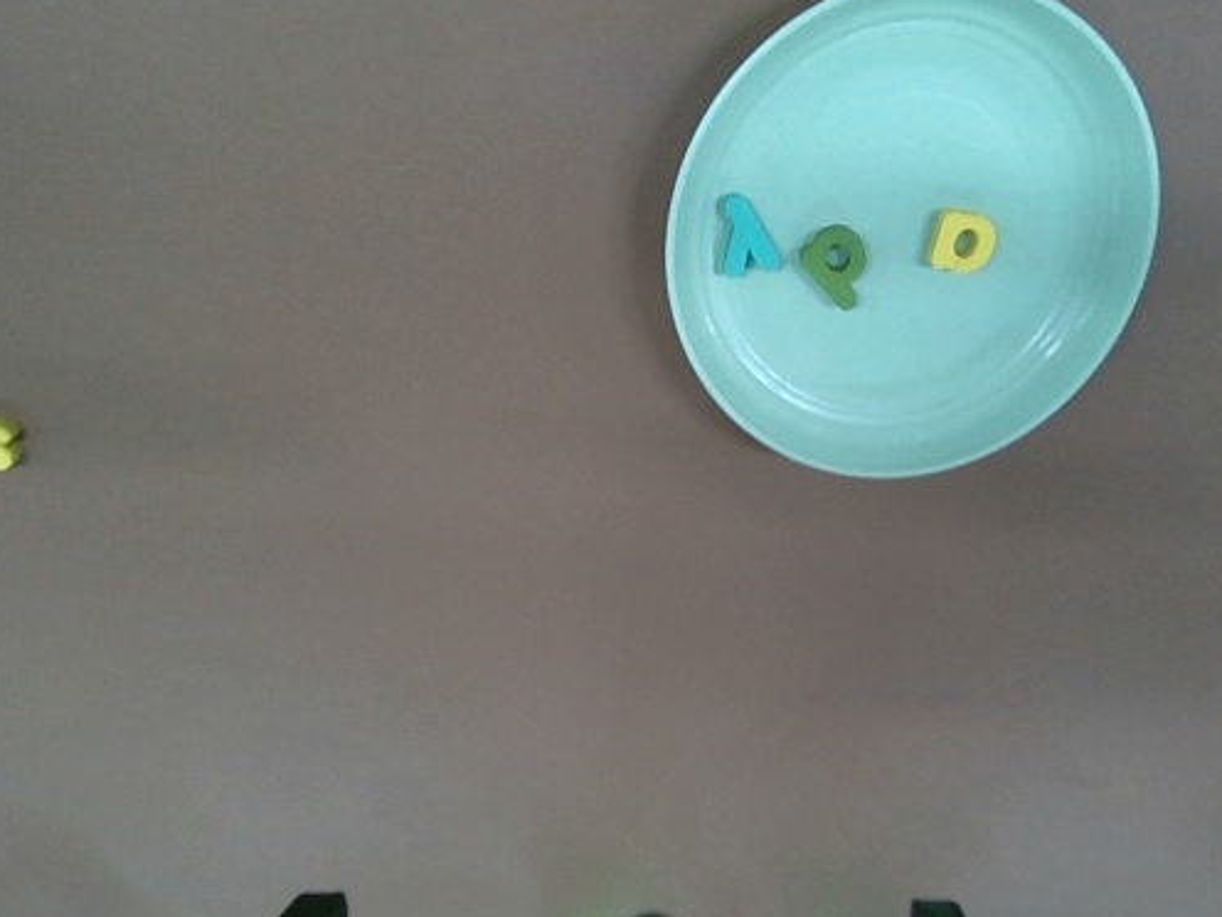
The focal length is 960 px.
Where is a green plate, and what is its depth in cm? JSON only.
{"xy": [895, 395], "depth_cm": 43.6}
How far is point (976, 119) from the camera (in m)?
0.374
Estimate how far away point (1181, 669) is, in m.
0.541
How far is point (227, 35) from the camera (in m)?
0.351
